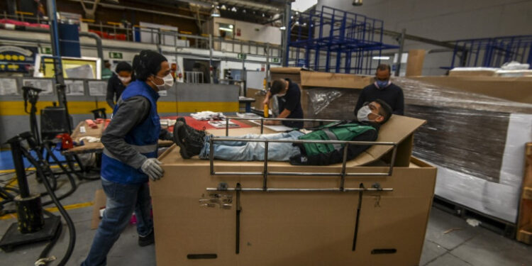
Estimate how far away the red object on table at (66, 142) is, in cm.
275.2
